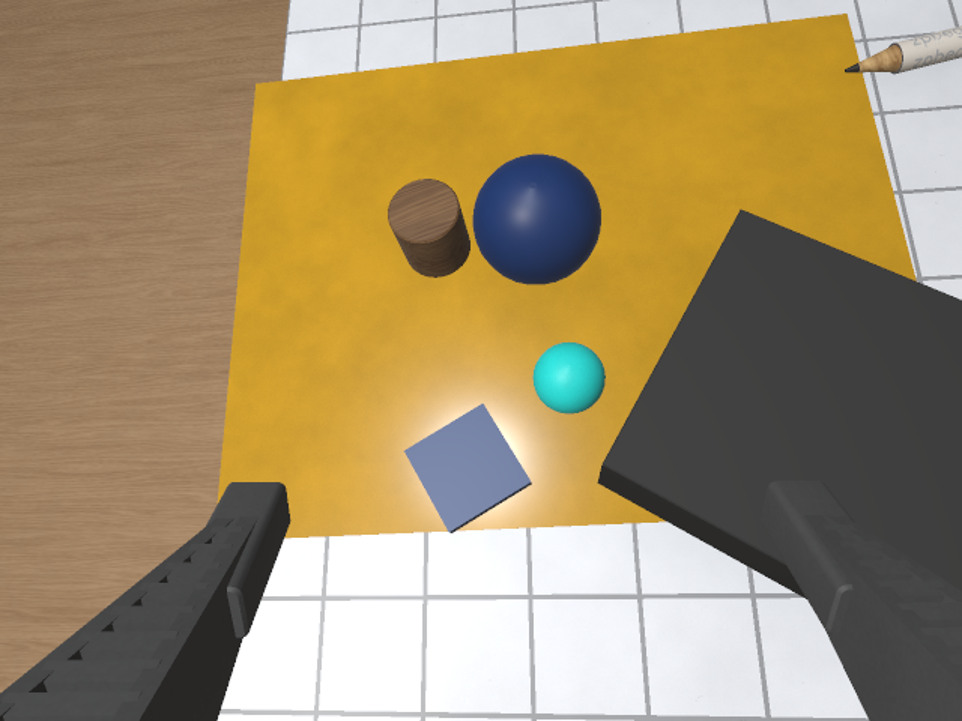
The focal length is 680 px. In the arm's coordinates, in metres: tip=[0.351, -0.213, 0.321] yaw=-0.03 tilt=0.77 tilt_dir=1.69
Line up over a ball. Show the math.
Ball: at (568, 377)
Spot straight below the gripper: (557, 560)
Offset right in the image ≈ 0.010 m
Offset up in the image ≈ 0.090 m
Image right, in the arm's axes = (cos(yaw), sin(yaw)) = (cos(-0.03), sin(-0.03)) = (1.000, -0.030)
Image up, in the arm's axes = (-sin(yaw), cos(yaw)) = (0.030, 1.000)
Move = offset right × image right + offset up × image up = 0.010 × (1.000, -0.030) + 0.090 × (0.030, 1.000) = (0.013, 0.090) m
Goal = tip + move = (0.351, -0.213) + (0.013, 0.090) = (0.364, -0.123) m
Distance to move = √(0.013² + 0.090²) = 0.091 m
Lined up before moving (within 0.02 m)? 0.091 ≥ 0.02, so no
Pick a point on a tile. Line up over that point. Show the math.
Tile: at (468, 467)
Spot straight below the gripper: (557, 560)
Offset right in the image ≈ -0.048 m
Offset up in the image ≈ 0.050 m
Image right, in the arm's axes = (cos(yaw), sin(yaw)) = (cos(-0.03), sin(-0.03)) = (1.000, -0.030)
Image up, in the arm's axes = (-sin(yaw), cos(yaw)) = (0.030, 1.000)
Move = offset right × image right + offset up × image up = -0.048 × (1.000, -0.030) + 0.050 × (0.030, 1.000) = (-0.046, 0.051) m
Goal = tip + move = (0.351, -0.213) + (-0.046, 0.051) = (0.305, -0.162) m
Distance to move = √((-0.046)² + 0.051²) = 0.069 m
Lined up before moving (within 0.02 m)? 0.069 ≥ 0.02, so no
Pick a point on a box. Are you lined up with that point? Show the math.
Box: at (801, 403)
Spot straight below the gripper: (557, 560)
Offset right in the image ≈ 0.117 m
Offset up in the image ≈ 0.067 m
Image right, in the arm's axes = (cos(yaw), sin(yaw)) = (cos(-0.03), sin(-0.03)) = (1.000, -0.030)
Image up, in the arm's axes = (-sin(yaw), cos(yaw)) = (0.030, 1.000)
Move = offset right × image right + offset up × image up = 0.117 × (1.000, -0.030) + 0.067 × (0.030, 1.000) = (0.119, 0.063) m
Goal = tip + move = (0.351, -0.213) + (0.119, 0.063) = (0.470, -0.150) m
Distance to move = √(0.119² + 0.063²) = 0.135 m
Lined up (within 0.02 m)? 0.135 ≥ 0.02, so no
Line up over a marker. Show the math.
Marker: at (914, 53)
Spot straight below the gripper: (557, 560)
Offset right in the image ≈ 0.229 m
Offset up in the image ≈ 0.297 m
Image right, in the arm's axes = (cos(yaw), sin(yaw)) = (cos(-0.03), sin(-0.03)) = (1.000, -0.030)
Image up, in the arm's axes = (-sin(yaw), cos(yaw)) = (0.030, 1.000)
Move = offset right × image right + offset up × image up = 0.229 × (1.000, -0.030) + 0.297 × (0.030, 1.000) = (0.238, 0.290) m
Goal = tip + move = (0.351, -0.213) + (0.238, 0.290) = (0.589, 0.077) m
Distance to move = √(0.238² + 0.290²) = 0.375 m
Lined up before moving (within 0.02 m)? 0.375 ≥ 0.02, so no
